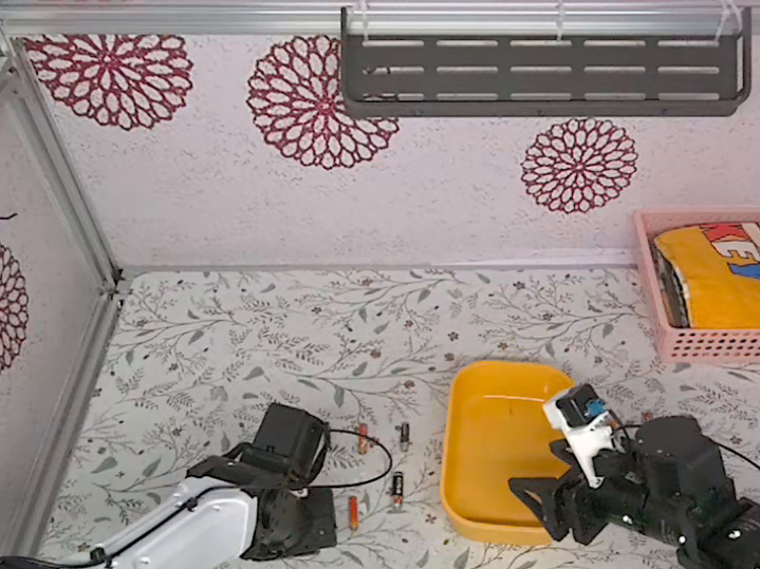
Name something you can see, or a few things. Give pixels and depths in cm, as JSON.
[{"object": "pink perforated plastic basket", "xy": [727, 286], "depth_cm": 108.7}]
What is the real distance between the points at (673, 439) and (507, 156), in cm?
60.4
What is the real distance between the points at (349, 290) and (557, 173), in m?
0.363
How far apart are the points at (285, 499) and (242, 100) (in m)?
0.609
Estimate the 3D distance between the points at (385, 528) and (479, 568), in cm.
12.5
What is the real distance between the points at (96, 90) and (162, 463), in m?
0.502
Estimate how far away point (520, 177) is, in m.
1.174
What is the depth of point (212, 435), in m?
1.051
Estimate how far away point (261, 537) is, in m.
0.669
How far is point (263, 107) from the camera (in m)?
1.065
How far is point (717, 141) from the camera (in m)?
1.128
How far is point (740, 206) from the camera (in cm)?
120.8
